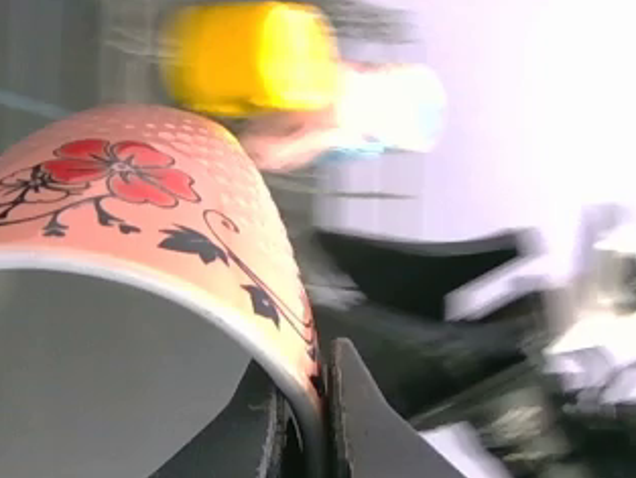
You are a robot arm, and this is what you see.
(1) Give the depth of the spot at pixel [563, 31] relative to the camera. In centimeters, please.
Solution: 85.8
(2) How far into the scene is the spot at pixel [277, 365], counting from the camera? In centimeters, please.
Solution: 10.9
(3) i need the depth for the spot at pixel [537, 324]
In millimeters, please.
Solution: 356
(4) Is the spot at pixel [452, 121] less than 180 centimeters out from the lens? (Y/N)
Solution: Y
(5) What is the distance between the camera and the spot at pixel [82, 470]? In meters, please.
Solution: 0.162
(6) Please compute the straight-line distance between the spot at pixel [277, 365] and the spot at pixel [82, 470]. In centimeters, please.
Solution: 7.5
